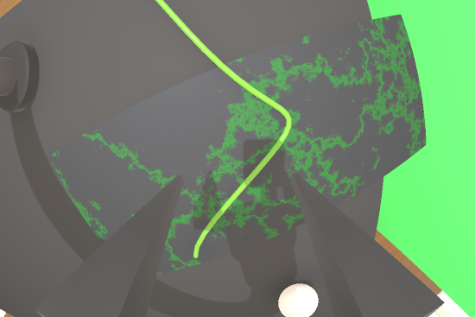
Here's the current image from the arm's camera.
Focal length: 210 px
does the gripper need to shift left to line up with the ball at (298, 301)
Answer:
Nope.
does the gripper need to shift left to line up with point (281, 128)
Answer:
Nope.
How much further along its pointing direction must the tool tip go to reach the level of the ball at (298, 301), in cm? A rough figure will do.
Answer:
Roughly 2 cm.
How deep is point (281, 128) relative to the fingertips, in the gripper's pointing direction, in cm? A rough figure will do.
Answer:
Roughly 10 cm.
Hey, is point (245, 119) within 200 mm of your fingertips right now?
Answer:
Yep.
